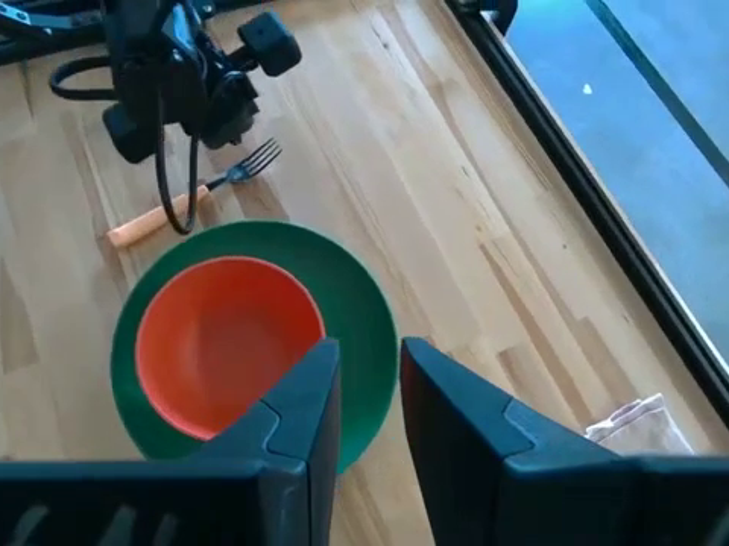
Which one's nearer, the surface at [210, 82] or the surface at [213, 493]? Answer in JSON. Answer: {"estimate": "surface at [213, 493]"}
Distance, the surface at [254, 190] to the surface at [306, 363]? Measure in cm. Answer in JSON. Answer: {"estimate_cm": 47}
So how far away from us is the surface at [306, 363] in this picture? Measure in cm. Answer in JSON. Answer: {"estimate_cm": 9}
